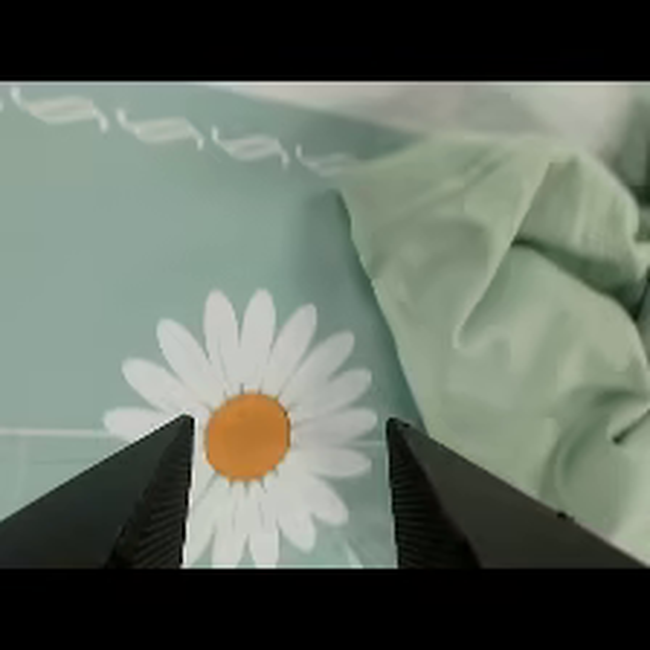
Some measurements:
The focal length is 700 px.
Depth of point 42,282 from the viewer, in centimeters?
About 25.1 cm.

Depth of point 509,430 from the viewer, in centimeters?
About 34.2 cm.

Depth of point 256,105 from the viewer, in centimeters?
About 26.8 cm.

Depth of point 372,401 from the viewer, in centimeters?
About 31.2 cm.

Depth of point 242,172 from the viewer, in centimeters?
About 27.1 cm.

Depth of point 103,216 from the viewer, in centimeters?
About 25.5 cm.

